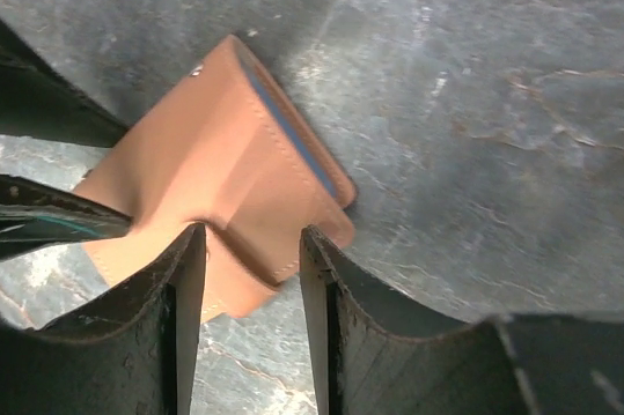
how far is the wallet at pixel (x=225, y=179) away from the gripper tips
Give it in m.
Roughly 0.022 m.
